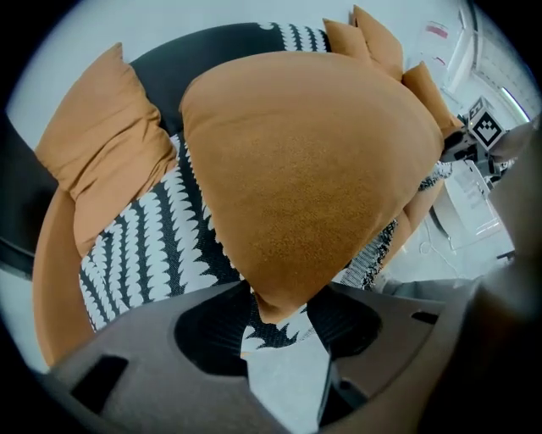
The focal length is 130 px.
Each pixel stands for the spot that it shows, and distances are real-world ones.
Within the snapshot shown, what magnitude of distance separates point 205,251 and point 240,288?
0.083 metres

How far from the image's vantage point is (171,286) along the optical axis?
0.120 meters

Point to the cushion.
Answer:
[313,169]

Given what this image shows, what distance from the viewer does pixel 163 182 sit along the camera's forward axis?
0.183 m

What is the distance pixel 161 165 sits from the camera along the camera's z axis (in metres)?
0.187

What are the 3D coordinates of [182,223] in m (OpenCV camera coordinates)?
(-0.122, 0.007, 0.151)

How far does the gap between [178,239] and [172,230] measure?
0.062ft

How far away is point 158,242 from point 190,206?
69 mm

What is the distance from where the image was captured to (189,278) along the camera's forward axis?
12.2cm

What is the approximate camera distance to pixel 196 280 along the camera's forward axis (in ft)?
0.395

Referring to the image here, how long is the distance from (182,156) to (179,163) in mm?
22

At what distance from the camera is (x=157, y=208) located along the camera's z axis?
0.165 metres

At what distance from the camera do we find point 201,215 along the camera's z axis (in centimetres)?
15.2

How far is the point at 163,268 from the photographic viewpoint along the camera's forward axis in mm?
130

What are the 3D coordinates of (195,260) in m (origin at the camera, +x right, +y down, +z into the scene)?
(-0.089, 0.048, 0.130)

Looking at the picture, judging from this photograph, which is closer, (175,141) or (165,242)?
(165,242)
